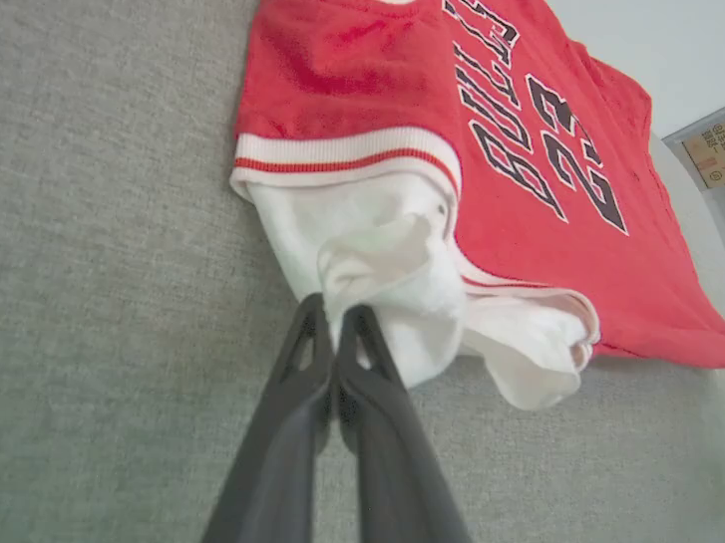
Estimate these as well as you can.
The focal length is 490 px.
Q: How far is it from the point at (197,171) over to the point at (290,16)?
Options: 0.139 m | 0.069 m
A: 0.069 m
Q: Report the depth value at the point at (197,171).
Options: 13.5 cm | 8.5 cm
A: 13.5 cm
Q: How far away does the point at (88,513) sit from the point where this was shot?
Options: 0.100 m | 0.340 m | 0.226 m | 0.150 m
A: 0.100 m
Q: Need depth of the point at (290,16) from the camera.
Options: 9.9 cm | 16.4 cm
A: 16.4 cm
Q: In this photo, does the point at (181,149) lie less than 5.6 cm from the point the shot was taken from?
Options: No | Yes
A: No
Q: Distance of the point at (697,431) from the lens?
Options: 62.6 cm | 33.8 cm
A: 33.8 cm
